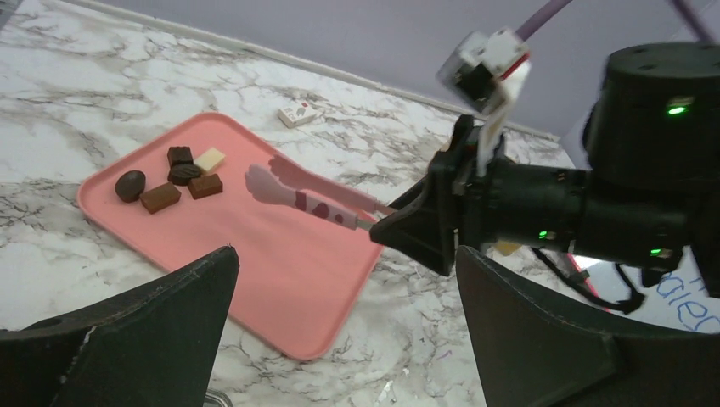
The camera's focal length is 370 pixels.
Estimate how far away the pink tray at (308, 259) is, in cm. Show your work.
Real size ≈ 31.0 cm
Edges: (135, 151), (354, 303)
Size in pixels = sqrt((354 - 135)^2 + (303 - 151)^2) = 267 px
Distance from the camera = focal length * real size / size in pixels = 370 * 31.0 / 267 = 43.0 cm
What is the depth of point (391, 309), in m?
0.46
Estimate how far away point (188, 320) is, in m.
0.11
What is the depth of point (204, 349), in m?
0.12
